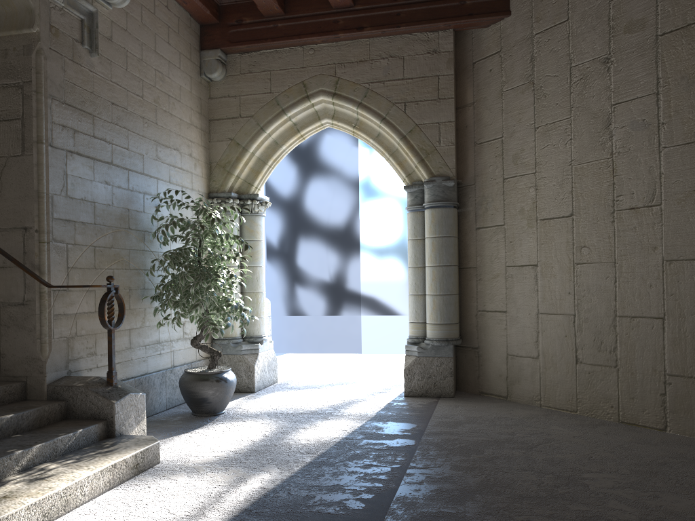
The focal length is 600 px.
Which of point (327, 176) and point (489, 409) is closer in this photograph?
point (489, 409)

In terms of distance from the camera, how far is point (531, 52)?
14.4ft

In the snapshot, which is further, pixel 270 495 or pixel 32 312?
pixel 32 312

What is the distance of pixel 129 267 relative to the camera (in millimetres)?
4070

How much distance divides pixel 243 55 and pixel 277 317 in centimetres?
691

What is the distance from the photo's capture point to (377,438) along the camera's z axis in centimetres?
355

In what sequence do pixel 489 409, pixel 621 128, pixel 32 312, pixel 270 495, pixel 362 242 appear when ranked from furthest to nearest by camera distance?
pixel 362 242 → pixel 489 409 → pixel 621 128 → pixel 32 312 → pixel 270 495

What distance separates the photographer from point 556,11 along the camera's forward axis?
421 cm

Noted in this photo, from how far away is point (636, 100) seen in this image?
146 inches

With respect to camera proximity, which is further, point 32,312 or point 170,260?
point 170,260

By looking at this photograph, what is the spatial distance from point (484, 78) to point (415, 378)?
8.09 feet

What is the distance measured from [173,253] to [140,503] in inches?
74.3

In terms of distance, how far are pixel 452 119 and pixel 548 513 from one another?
331 cm

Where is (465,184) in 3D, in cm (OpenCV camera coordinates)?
(98, -87, 499)

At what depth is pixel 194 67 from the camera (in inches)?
198

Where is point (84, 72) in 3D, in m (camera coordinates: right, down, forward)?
(-1.59, -1.31, 3.65)

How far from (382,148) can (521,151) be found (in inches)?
46.4

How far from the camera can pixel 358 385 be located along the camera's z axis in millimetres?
5455

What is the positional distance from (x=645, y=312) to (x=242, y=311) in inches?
102

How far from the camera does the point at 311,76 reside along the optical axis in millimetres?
5057

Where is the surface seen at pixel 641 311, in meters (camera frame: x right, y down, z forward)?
(1.81, 0.14, 3.70)

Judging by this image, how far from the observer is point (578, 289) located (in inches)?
161

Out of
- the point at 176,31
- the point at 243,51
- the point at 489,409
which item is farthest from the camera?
the point at 243,51
